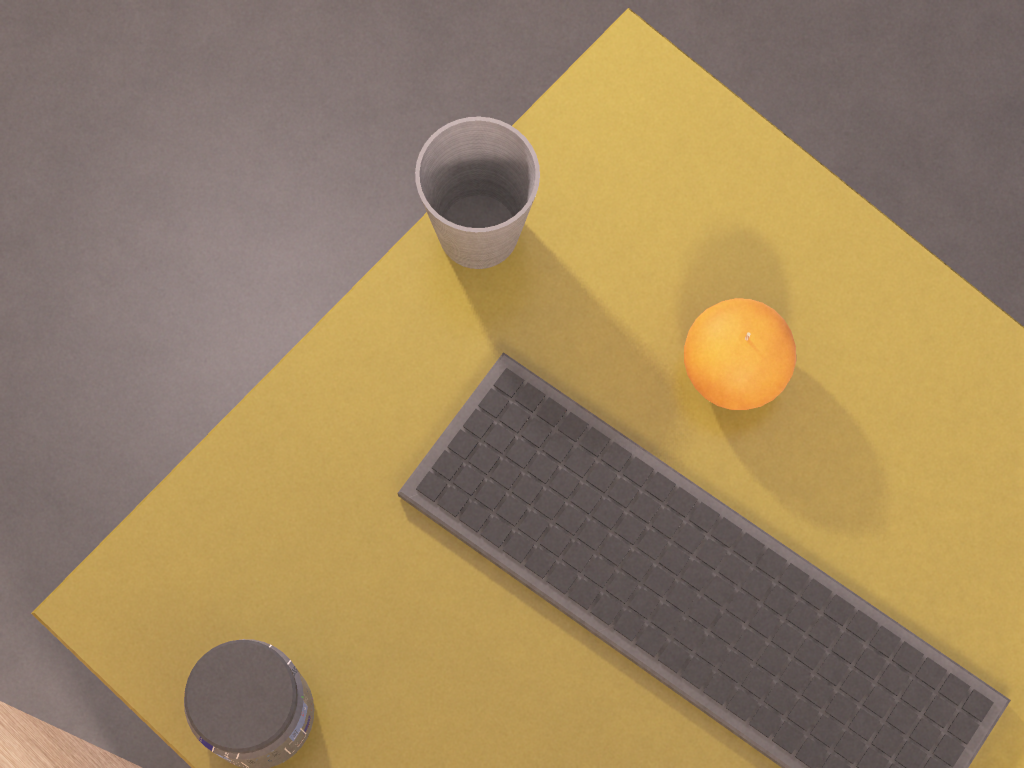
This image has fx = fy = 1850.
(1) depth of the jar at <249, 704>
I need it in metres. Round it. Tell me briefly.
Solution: Roughly 1.2 metres.
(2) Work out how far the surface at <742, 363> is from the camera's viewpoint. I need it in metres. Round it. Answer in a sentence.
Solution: I'd estimate 1.3 metres.
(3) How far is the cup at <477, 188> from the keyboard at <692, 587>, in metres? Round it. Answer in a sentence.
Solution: I'd say 0.3 metres.
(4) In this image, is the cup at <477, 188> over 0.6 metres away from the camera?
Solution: yep
